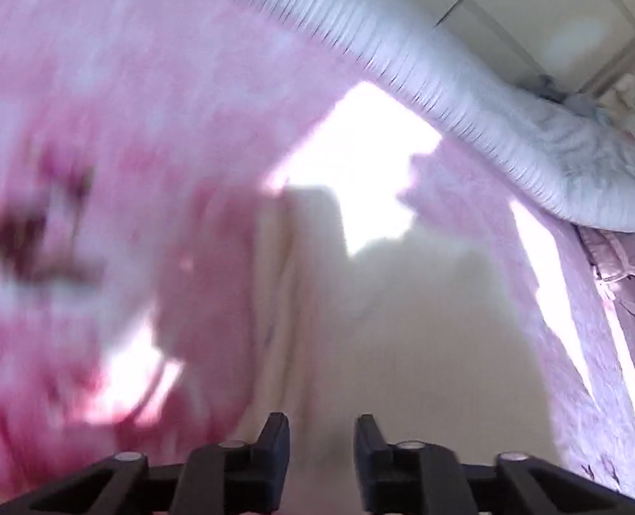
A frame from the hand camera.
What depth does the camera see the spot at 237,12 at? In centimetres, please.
about 64.0 cm
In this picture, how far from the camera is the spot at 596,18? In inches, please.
about 64.5 in
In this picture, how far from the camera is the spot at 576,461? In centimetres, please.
about 40.7 cm
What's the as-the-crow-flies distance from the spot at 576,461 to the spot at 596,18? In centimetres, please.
about 202.3 cm
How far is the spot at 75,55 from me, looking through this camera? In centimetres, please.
about 34.6 cm
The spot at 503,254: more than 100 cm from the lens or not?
no
